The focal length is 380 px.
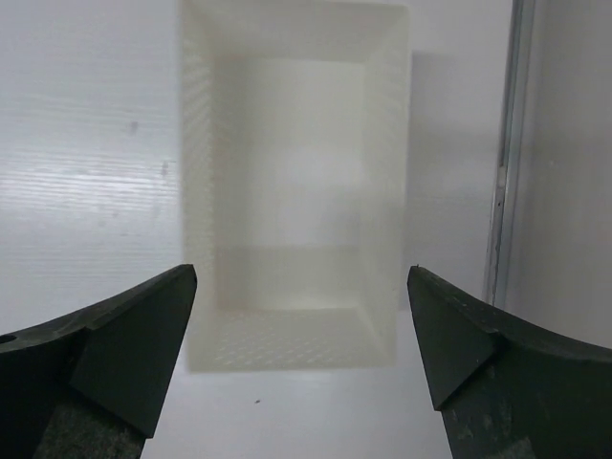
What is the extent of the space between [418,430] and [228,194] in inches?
10.53

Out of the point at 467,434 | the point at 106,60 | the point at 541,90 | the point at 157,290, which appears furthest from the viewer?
the point at 541,90

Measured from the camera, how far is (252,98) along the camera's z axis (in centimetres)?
28.6

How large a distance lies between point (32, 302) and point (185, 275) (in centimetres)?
23.2

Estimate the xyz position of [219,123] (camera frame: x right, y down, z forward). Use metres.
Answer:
(-0.073, -0.079, 0.286)

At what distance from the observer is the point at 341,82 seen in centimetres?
29.1

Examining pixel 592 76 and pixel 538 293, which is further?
pixel 538 293

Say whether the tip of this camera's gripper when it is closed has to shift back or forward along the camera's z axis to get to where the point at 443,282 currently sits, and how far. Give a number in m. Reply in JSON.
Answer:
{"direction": "back", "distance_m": 0.029}

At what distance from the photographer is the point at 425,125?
0.987ft

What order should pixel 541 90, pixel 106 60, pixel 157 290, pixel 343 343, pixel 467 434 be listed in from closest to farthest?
pixel 467 434
pixel 157 290
pixel 343 343
pixel 106 60
pixel 541 90

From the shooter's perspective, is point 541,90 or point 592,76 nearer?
point 592,76

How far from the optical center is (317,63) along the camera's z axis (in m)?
0.287

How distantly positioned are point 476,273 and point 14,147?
1.237ft

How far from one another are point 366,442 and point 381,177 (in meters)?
0.235

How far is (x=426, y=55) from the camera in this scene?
0.965 ft

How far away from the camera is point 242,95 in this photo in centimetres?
28.4

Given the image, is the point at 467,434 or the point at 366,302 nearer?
the point at 467,434

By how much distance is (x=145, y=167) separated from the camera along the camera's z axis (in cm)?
28.5

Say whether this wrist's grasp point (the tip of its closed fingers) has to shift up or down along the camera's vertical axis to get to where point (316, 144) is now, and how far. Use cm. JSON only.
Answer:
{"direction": "up", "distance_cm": 8.3}

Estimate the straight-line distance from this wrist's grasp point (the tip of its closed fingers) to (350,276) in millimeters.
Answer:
167

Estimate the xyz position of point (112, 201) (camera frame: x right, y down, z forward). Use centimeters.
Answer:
(-15.5, -2.0, 28.5)

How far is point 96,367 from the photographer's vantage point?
0.084m

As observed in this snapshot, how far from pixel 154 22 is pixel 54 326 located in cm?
26.1

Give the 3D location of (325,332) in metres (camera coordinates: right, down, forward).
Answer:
(0.008, 0.076, 0.270)

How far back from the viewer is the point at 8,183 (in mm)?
277

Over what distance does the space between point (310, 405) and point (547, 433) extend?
28.8 cm

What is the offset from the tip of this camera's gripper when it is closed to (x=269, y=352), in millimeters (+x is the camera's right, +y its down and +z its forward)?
(-23, 61, 89)
